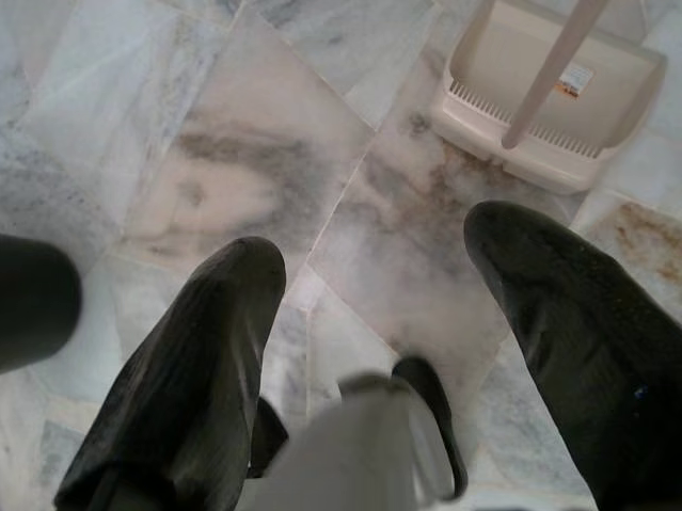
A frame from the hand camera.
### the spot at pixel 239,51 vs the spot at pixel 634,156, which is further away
the spot at pixel 239,51

